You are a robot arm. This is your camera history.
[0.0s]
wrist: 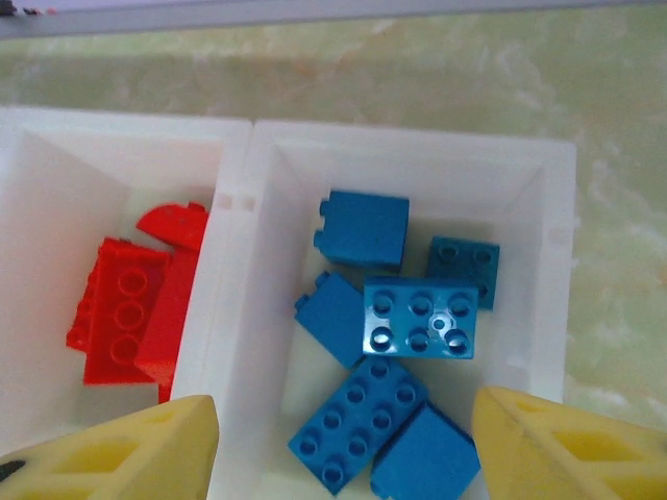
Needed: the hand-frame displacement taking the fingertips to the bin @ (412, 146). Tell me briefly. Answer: 2.6 cm right, 4.4 cm up and 8.4 cm forward, gripper frame.
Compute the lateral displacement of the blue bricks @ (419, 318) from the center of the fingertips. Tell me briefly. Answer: Approximately 3.4 cm right.
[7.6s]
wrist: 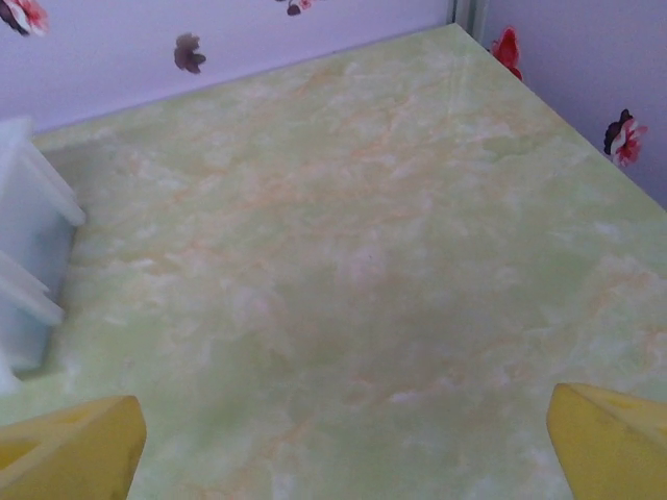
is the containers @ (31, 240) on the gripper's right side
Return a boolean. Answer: False
